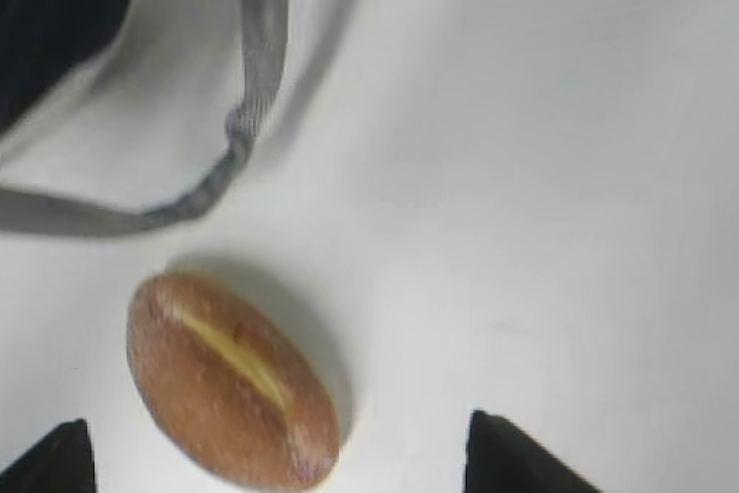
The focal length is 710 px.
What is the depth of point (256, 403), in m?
0.275
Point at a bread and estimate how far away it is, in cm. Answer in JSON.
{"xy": [230, 390], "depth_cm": 27.3}
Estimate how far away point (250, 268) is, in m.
0.329
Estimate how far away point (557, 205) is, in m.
0.302
